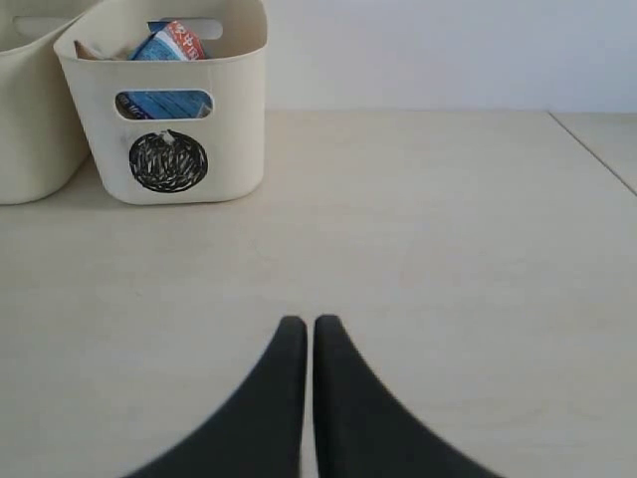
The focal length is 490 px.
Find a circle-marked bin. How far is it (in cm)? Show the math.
Pixel: (211, 154)
Endpoints: (76, 102), (264, 102)
Size in pixels = 264 − 76 = 188 px
Physical size ≈ 15.6 cm
Depth = focal length × physical size ÷ size in pixels = 490 × 15.6 ÷ 188 = 40.7 cm
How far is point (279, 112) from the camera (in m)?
0.66
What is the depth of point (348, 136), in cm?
60.6
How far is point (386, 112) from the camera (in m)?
0.67
